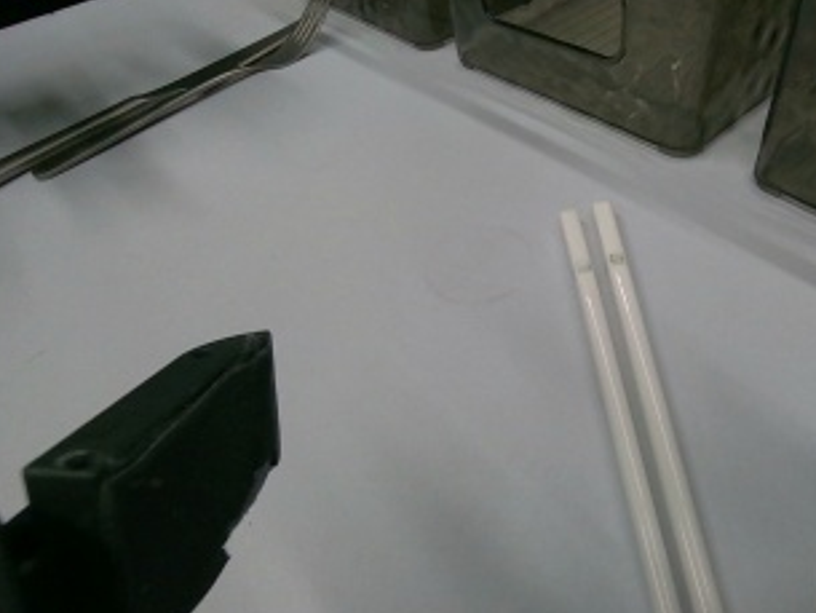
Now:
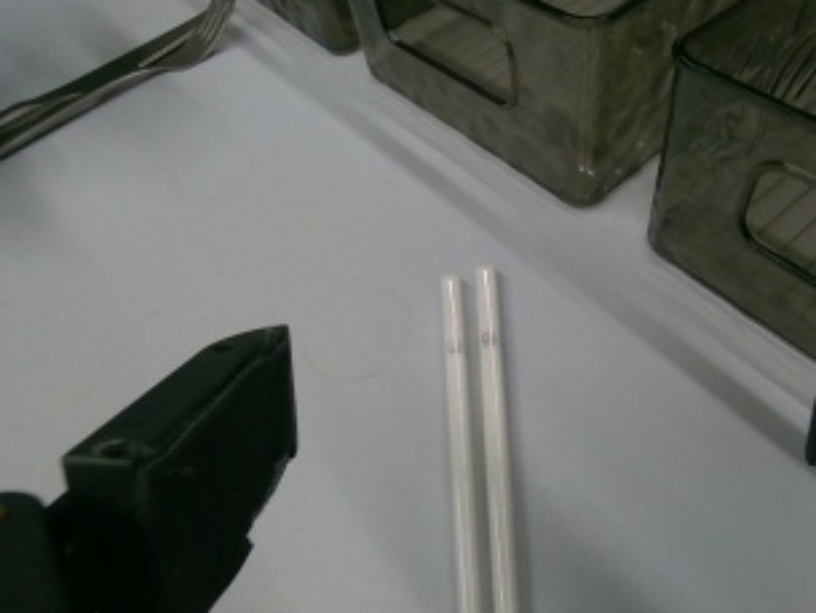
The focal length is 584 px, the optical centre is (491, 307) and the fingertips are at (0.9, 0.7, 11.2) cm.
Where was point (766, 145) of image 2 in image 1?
out of view
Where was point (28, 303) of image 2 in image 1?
[155, 253]
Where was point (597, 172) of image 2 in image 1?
[704, 116]
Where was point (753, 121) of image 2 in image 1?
out of view
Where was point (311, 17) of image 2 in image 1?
[403, 17]
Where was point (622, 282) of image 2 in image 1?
[735, 215]
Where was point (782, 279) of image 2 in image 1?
out of view
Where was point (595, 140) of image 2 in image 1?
[704, 81]
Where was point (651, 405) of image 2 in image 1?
[788, 313]
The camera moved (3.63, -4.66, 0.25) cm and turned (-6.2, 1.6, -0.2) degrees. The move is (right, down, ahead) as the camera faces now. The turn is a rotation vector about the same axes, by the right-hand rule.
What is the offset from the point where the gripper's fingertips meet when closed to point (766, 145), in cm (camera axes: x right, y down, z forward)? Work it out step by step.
In image 1: out of view, so can't triangulate
Depth by eye ≈ 14.7 cm
Right of the camera = (x − centre x) × depth / focal length = (766 − 491) × 14.7 / 584 = 6.9 cm
Down from the camera = (y − centre y) × depth / focal length = (145 − 307) × 14.7 / 584 = -4.1 cm
From the fingertips = (right, down, depth) − fingertips = (6.9, -4.1, 14.7) − (0.9, 0.7, 11.2) = (6.0, -4.8, 3.5) cm
Between the fingers? no
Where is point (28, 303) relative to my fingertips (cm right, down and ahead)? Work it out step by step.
In image 1: (155, 253)
Lens distortion: small
Corrected for the turn = (155, 253) rotated by (6.2, -1.6, 0.2) degrees = (127, 186)
Parallax in y = 186 − 303 = -117 px
Pixels from centre = 186 − 307 = -121 px
Depth = (focal length × move down − pixels from centre × move ahead) / parallax = (584 × (-4.66) − (-121) × 0.25) / (-117) = (-2721.44 − (-30.25)) / (-117) = -2691.19 / (-117) = 23.0 cm
Right of the camera ≈ -18.5 cm
Down from the camera ≈ -0.1 cm
From the fingertips = (right, down, depth) − fingertips = (-18.5, -0.1, 23.0) − (0.9, 0.7, 11.2) = (-19.4, -0.8, 11.8) cm
Between the fingers? no
